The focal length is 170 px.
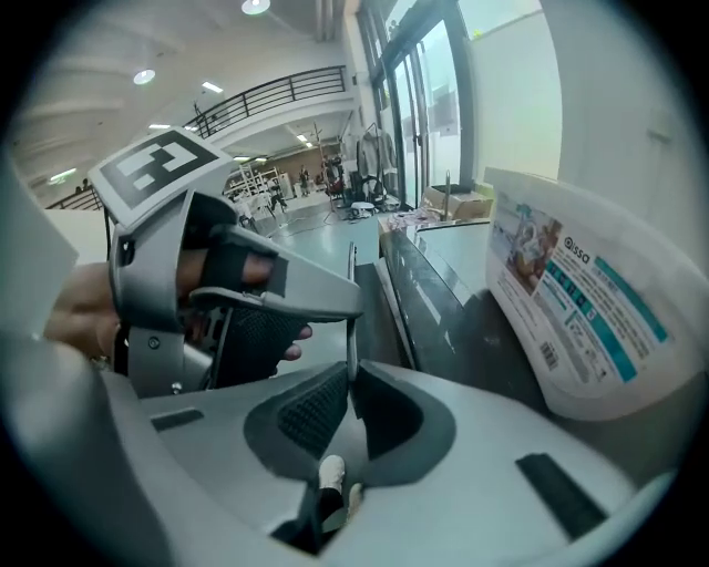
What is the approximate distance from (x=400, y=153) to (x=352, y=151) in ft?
6.66

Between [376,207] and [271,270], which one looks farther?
[376,207]

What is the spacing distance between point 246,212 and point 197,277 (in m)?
3.78

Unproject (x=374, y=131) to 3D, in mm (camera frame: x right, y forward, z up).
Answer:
(340, 2080, 2338)

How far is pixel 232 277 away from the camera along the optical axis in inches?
2.92

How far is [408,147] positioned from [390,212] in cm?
107.3

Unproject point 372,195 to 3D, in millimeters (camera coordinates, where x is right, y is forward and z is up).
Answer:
(355, 2821, 1548)

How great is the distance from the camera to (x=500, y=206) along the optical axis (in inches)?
3.33

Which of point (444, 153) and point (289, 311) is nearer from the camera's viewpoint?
point (289, 311)

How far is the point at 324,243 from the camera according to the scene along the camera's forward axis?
2.29 m

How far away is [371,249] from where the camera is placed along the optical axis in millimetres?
1880

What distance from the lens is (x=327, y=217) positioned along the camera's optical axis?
10.367ft

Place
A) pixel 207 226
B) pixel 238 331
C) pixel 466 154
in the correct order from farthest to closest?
pixel 466 154 → pixel 238 331 → pixel 207 226

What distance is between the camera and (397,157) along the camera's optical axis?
233.2 cm

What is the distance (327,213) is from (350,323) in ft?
11.97

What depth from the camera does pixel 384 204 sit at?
2808mm

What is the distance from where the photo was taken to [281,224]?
11.315 feet
